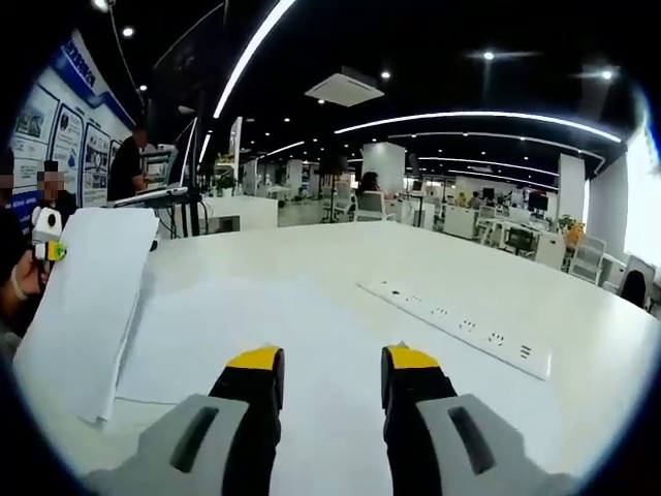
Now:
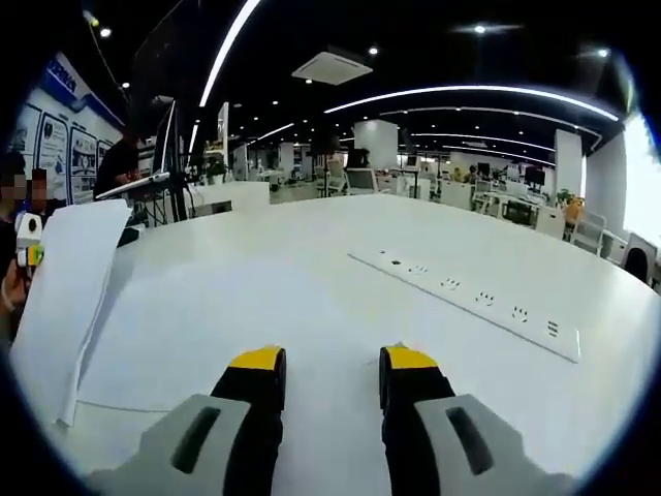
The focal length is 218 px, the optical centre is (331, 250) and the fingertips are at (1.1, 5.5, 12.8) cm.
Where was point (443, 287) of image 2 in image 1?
[433, 315]
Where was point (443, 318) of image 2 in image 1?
[430, 340]
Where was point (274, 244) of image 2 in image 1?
[289, 268]
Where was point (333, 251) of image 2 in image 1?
[341, 279]
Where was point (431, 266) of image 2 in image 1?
[425, 295]
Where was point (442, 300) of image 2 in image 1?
[431, 325]
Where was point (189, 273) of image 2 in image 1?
[207, 289]
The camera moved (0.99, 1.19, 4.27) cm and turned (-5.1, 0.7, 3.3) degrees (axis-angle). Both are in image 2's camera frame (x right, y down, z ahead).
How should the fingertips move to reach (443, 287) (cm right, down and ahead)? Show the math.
Same point in image 1: (433, 315)
Lens distortion: too large to triangulate
Depth ≈ 19.9 cm
Right of the camera ≈ 11.4 cm
Down from the camera ≈ 3.8 cm
From the fingertips = (right, down, depth) − fingertips = (11.4, 3.8, 19.9) − (1.1, 5.5, 12.8) = (10.3, -1.7, 7.1) cm
Between the fingers? no
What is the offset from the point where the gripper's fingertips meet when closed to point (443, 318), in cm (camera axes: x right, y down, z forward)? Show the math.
Same point in image 1: (430, 340)
Lens distortion: too large to triangulate
Depth ≈ 15.6 cm
Right of the camera ≈ 9.2 cm
Down from the camera ≈ 5.6 cm
From the fingertips = (right, down, depth) − fingertips = (9.2, 5.6, 15.6) − (1.1, 5.5, 12.8) = (8.1, 0.1, 2.8) cm
Between the fingers? no
